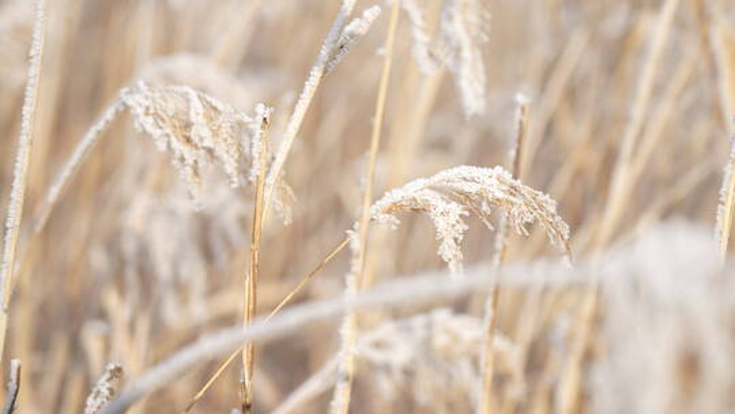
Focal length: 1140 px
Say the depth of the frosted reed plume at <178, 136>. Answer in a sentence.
The frosted reed plume at <178, 136> sits 39.3 in from the camera.
